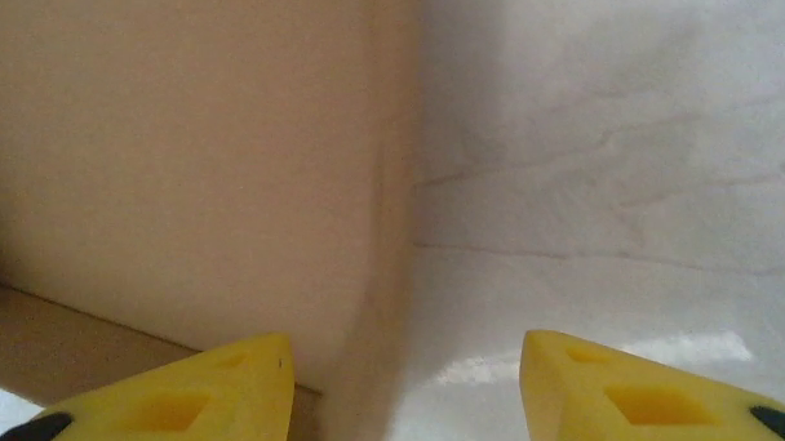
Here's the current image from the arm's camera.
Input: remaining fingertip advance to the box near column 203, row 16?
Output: 0.090 m
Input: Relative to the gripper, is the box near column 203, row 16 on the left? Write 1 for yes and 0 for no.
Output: 1
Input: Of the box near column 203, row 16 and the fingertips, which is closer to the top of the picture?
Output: the box near column 203, row 16
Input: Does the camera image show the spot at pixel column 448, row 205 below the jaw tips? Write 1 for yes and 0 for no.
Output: 0
